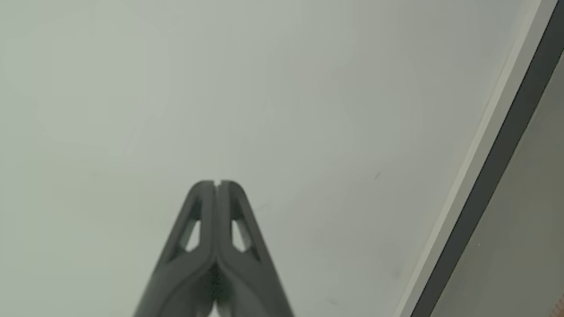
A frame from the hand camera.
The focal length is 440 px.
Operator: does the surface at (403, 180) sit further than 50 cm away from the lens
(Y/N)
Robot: Y.
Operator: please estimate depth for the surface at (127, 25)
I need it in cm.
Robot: 51.1 cm.
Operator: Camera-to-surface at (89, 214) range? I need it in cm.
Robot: 63.1 cm.
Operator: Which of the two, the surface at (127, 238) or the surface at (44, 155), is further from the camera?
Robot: The surface at (127, 238).
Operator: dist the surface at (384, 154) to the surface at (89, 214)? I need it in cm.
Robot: 45.4 cm.
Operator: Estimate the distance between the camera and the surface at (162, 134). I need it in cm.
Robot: 59.2 cm.
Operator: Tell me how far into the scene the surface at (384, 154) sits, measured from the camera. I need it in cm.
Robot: 68.3 cm.
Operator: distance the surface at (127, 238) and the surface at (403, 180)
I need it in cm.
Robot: 44.2 cm.
